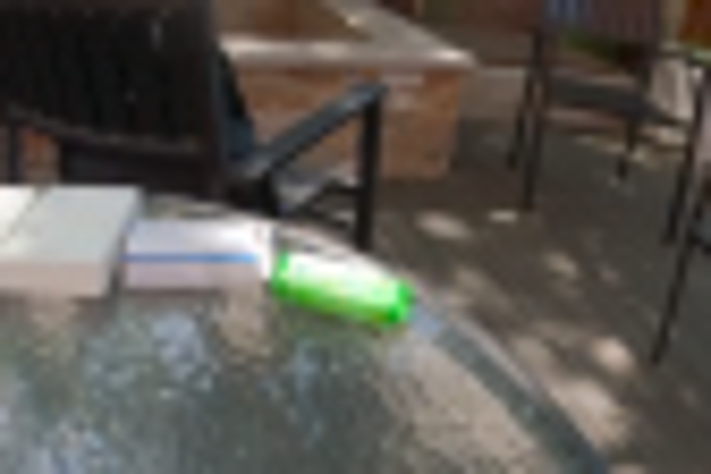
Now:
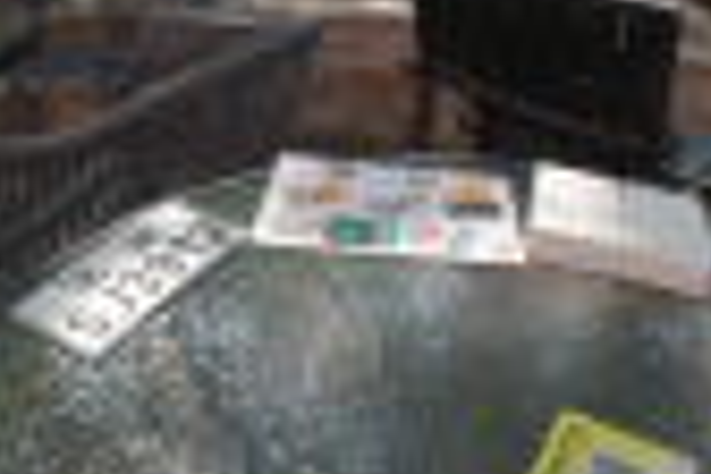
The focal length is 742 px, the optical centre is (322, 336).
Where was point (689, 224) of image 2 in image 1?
[107, 219]
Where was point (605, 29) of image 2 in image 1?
[139, 36]
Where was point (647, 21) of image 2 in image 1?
[175, 18]
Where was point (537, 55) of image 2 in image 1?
[87, 76]
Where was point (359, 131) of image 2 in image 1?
hidden
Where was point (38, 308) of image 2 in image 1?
out of view
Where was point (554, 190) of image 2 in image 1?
out of view
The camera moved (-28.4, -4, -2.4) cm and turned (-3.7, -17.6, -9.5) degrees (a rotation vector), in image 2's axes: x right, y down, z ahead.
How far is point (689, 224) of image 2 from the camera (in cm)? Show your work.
Match in image 1: (107, 219)
Lens distortion: too large to triangulate
Depth ≈ 56.8 cm
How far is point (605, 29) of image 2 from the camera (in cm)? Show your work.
Match in image 1: (139, 36)
Lens distortion: too large to triangulate
Depth ≈ 91.1 cm
